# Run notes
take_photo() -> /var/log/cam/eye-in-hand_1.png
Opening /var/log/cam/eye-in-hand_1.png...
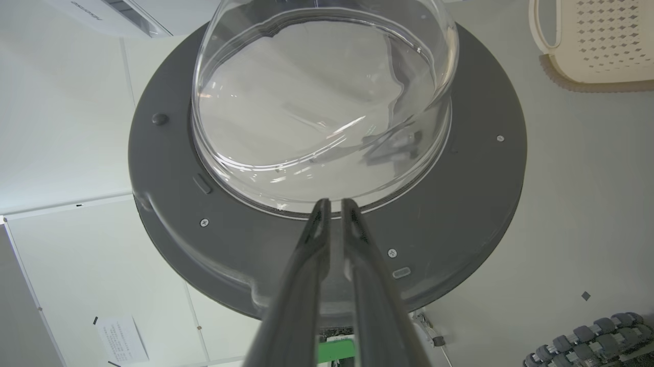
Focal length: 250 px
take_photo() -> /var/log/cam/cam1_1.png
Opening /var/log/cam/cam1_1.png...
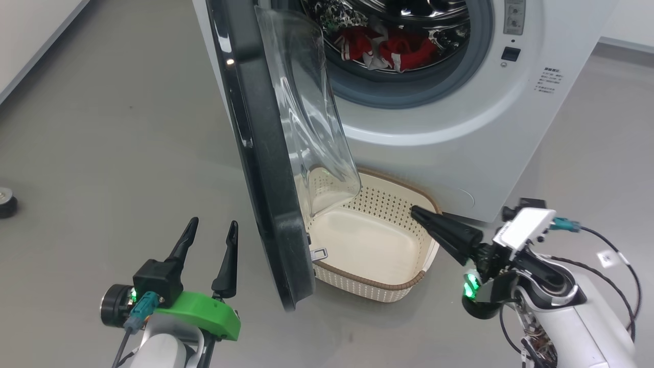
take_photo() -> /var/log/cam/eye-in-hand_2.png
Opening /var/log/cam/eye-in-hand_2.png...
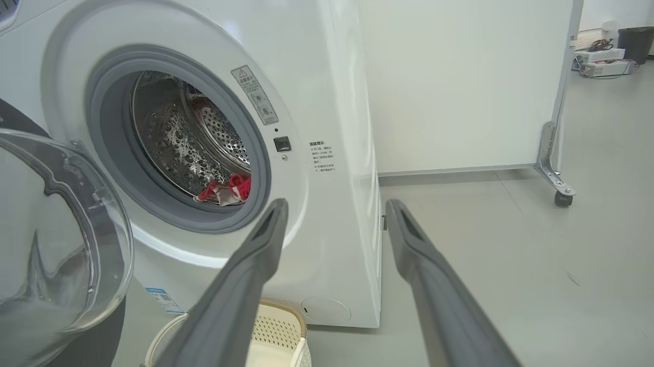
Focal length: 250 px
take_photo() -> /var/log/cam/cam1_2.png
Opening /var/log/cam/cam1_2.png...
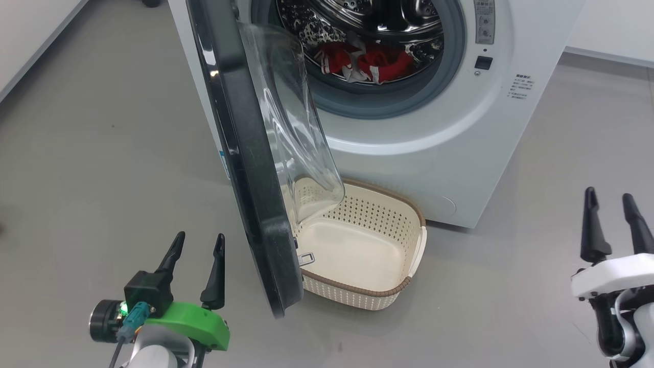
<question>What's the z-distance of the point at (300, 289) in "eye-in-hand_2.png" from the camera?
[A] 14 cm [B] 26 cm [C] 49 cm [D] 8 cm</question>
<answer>[C] 49 cm</answer>
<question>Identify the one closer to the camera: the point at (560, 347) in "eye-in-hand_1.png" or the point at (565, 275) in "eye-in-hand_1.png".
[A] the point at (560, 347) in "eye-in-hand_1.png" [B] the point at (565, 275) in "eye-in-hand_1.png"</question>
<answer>[A] the point at (560, 347) in "eye-in-hand_1.png"</answer>
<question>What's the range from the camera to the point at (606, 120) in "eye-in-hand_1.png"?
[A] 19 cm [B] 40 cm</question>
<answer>[B] 40 cm</answer>
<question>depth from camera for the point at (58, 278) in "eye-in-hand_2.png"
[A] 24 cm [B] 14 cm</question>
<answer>[A] 24 cm</answer>
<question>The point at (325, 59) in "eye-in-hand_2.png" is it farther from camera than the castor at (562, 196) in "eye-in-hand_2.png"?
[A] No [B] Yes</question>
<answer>[A] No</answer>
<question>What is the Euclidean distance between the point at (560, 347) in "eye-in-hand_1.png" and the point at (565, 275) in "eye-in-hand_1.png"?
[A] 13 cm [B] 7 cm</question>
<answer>[A] 13 cm</answer>
